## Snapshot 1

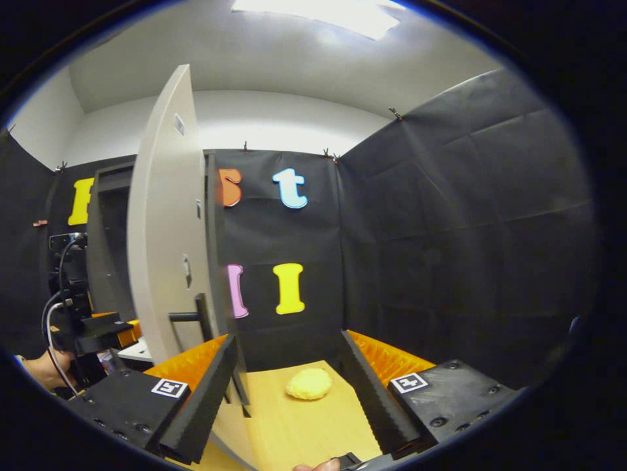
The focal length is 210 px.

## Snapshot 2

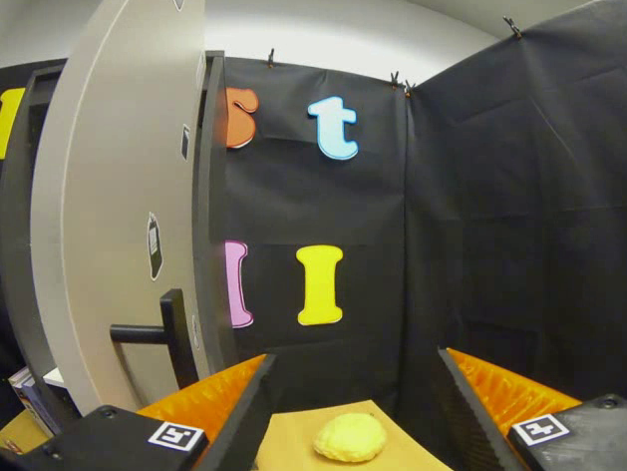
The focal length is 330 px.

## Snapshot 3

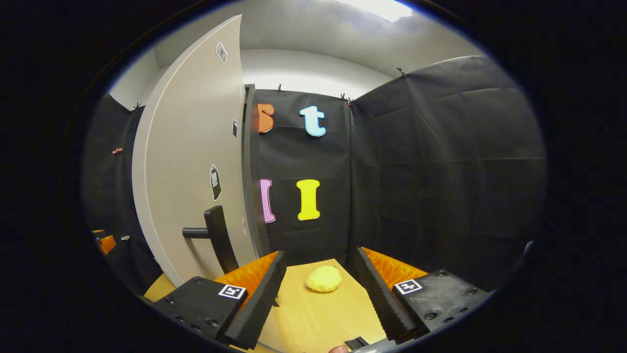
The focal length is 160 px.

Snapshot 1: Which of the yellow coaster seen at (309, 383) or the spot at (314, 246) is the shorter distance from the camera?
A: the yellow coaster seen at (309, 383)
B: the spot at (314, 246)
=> A
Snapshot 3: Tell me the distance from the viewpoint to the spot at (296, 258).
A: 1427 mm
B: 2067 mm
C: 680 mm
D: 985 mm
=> D
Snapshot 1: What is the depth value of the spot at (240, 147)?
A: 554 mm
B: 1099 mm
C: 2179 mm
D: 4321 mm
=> B
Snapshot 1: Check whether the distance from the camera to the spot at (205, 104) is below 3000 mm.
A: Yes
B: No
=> A
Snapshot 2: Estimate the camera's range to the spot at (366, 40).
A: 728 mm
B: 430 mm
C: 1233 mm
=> C
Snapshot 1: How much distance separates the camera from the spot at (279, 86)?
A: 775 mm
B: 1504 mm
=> B
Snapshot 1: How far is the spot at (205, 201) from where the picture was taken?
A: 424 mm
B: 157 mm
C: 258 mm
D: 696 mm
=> A
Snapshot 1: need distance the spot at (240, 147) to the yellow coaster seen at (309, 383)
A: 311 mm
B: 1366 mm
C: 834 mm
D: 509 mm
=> B
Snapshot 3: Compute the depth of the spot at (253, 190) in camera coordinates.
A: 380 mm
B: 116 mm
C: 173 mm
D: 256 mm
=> A
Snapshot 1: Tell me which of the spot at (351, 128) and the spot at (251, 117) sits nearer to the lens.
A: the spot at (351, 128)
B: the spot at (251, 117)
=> B
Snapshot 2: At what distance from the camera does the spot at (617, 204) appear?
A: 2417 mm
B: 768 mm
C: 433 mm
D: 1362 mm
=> C
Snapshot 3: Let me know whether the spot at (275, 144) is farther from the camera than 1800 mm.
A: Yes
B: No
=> B
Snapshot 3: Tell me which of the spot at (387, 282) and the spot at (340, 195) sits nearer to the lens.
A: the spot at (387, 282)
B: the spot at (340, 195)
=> A
